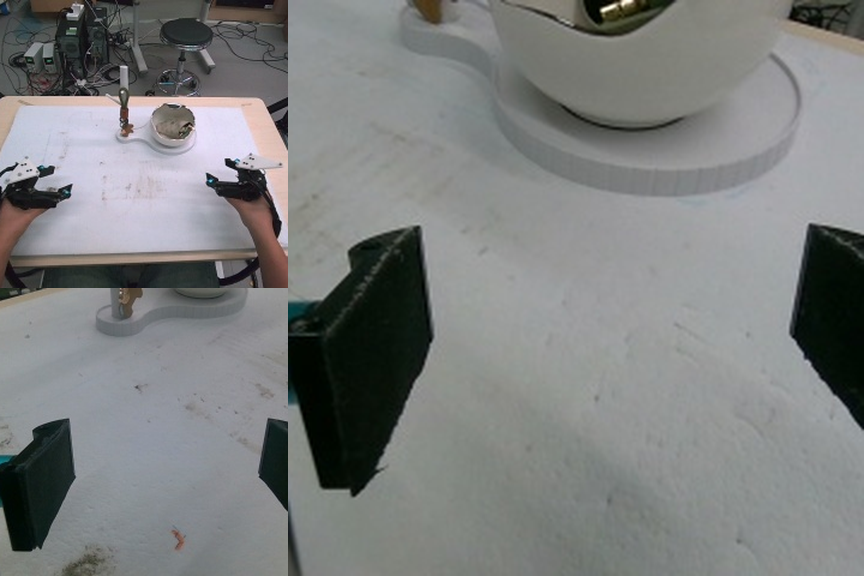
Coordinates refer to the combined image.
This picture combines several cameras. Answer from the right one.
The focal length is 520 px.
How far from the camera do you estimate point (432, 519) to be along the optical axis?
0.14 m

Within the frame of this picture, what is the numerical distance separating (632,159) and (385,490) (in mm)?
167

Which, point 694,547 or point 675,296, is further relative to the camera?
point 675,296

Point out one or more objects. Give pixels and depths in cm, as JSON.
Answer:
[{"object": "white bowl", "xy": [643, 53], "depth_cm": 19.5}]

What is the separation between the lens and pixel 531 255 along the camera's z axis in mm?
213

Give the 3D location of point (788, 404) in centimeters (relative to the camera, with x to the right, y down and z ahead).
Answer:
(7.1, 3.9, 17.4)

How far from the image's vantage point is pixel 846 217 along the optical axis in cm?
23.8

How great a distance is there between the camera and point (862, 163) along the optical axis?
0.870 feet

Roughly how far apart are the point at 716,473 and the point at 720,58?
154 mm

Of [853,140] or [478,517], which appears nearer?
[478,517]

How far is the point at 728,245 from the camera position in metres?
0.22

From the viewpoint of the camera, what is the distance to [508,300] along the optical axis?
197 millimetres

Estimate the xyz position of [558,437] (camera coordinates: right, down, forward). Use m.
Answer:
(-0.006, 0.046, 0.162)

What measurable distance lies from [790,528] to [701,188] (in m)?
0.15

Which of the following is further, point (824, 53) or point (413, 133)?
point (824, 53)

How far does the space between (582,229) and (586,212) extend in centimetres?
1.1

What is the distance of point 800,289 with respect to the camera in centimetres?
11.2

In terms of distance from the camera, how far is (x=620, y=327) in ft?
0.63
